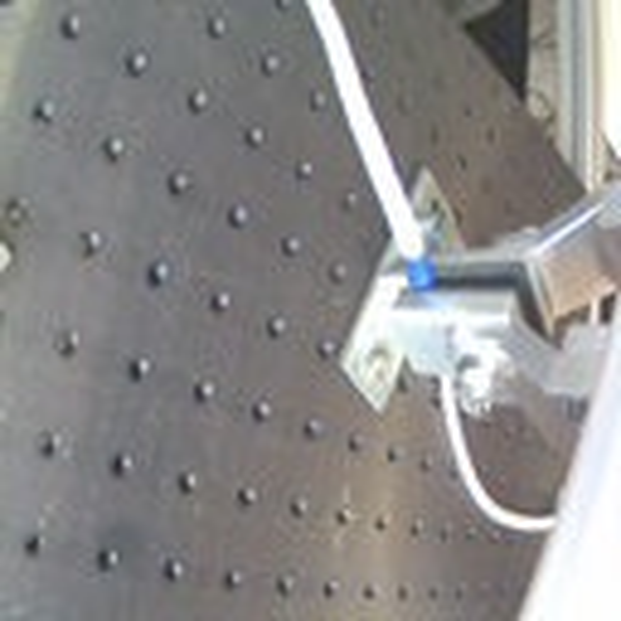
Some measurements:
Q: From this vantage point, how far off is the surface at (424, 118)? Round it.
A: Approx. 24 cm
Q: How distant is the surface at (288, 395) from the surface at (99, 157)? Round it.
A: Approx. 9 cm
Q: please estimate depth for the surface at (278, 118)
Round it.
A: Approx. 19 cm
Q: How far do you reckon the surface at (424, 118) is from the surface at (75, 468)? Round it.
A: Approx. 19 cm
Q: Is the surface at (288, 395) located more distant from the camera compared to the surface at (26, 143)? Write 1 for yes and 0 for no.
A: 1
